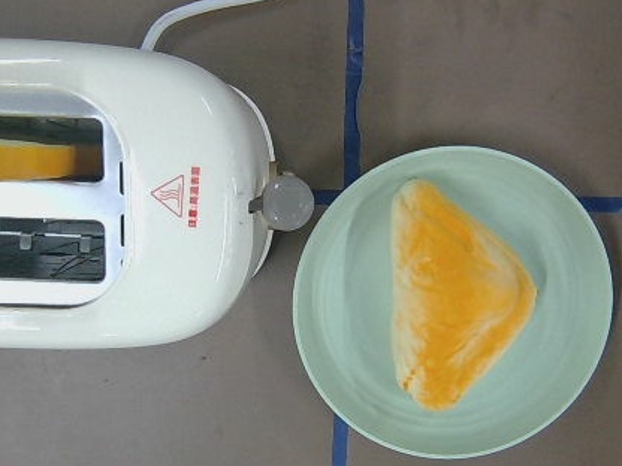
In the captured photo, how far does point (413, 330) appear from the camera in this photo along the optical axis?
41.2cm

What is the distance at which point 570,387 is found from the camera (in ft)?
1.440

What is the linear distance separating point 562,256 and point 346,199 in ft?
0.472

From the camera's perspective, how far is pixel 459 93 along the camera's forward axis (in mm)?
440

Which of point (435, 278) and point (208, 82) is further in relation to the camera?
point (435, 278)

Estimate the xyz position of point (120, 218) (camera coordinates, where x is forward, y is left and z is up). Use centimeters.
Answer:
(29.3, 8.0, 0.6)

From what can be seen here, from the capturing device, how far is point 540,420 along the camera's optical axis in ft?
1.445

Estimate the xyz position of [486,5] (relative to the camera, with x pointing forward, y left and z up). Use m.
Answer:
(0.434, -0.108, 0.140)

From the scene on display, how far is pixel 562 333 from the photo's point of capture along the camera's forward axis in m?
0.445

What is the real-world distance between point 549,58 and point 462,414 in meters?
0.235

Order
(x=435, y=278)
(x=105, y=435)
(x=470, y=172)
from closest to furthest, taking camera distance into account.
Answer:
(x=435, y=278)
(x=470, y=172)
(x=105, y=435)

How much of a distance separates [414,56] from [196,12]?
13.7cm

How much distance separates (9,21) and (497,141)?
313 millimetres

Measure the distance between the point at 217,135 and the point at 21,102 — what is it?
8.0cm

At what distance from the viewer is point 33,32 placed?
0.438 m

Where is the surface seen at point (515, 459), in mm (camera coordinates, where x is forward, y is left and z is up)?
(465, -141, -156)

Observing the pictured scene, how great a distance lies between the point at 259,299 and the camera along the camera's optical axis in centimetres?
45.5

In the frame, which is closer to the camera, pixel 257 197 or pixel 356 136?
pixel 257 197

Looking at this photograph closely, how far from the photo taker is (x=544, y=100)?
440 mm

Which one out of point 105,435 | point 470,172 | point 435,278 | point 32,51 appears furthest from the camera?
point 105,435

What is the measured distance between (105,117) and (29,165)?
36 millimetres

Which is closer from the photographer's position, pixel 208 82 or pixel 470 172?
pixel 208 82

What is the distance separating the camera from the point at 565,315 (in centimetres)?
44.4
